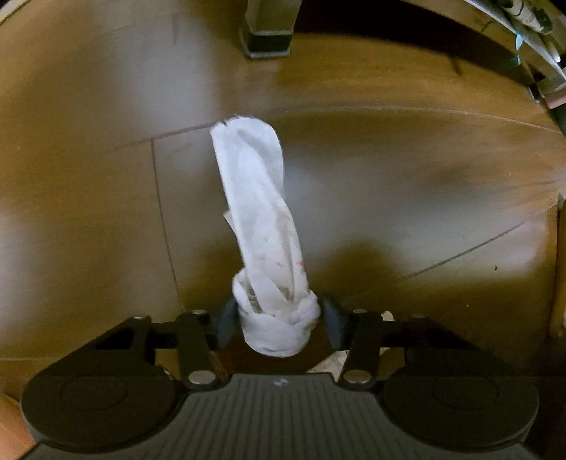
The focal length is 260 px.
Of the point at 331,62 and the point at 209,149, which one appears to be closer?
the point at 209,149

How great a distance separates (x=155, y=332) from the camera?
0.086 meters

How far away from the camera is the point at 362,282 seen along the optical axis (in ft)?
0.586

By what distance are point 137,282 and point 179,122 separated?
113 millimetres

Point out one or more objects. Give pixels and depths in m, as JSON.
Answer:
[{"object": "twisted white tissue", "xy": [255, 212], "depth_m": 0.131}, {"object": "brown wooden floor", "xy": [407, 177], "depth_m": 0.192}]

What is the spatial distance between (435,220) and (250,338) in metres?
0.172

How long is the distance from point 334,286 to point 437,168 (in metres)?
0.140

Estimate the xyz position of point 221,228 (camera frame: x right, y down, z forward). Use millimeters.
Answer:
(-37, -5, 166)

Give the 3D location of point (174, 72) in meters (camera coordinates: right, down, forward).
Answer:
(-0.082, -0.128, 0.167)

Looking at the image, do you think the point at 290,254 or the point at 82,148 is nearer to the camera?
the point at 290,254

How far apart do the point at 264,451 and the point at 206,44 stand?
0.814 feet

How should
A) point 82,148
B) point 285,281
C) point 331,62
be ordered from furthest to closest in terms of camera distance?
1. point 331,62
2. point 82,148
3. point 285,281

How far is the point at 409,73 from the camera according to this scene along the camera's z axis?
205 mm

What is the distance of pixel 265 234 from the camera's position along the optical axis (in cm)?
13.0

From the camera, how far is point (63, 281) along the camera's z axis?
143 mm

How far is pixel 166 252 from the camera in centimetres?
15.9

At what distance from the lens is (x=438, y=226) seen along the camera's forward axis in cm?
19.4

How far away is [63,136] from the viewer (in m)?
0.148
